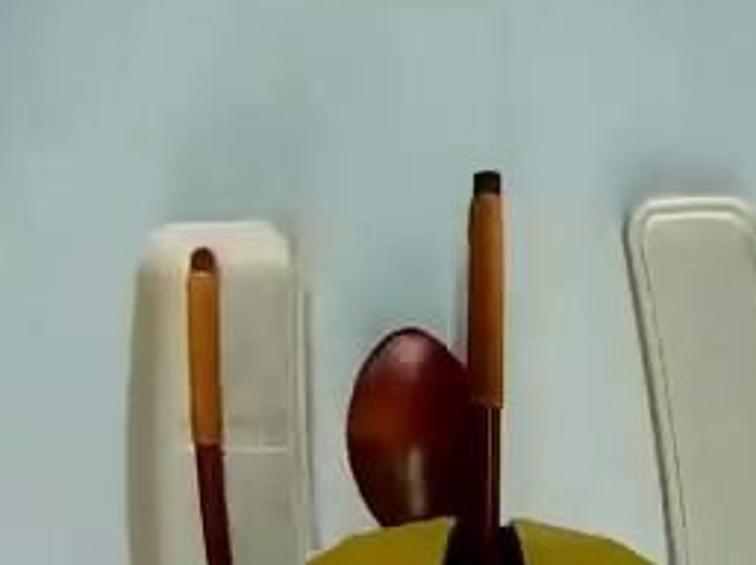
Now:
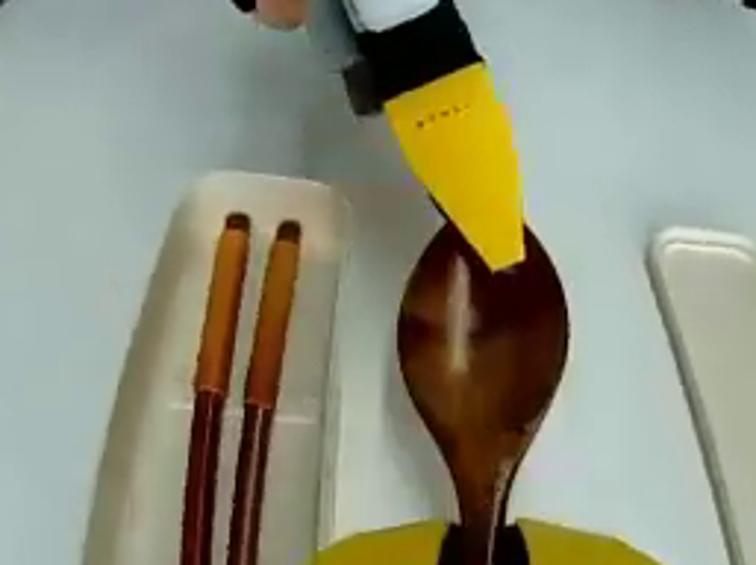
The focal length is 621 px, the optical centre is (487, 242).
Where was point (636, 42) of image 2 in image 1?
out of view
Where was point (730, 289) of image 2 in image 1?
[714, 267]
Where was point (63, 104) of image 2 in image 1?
[37, 121]
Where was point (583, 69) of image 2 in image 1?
out of view
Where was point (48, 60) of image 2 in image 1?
[17, 65]
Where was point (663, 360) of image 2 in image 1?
[627, 355]
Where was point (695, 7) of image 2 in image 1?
out of view
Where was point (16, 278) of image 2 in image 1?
[30, 331]
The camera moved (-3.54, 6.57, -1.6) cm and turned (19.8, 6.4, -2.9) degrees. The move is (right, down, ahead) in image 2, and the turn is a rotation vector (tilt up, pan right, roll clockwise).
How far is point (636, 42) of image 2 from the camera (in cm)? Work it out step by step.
Match in image 1: out of view, so can't triangulate
Depth ≈ 35.8 cm
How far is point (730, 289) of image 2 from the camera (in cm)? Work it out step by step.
Match in image 1: (714, 267)
Lens distortion: too large to triangulate
Depth ≈ 22.2 cm
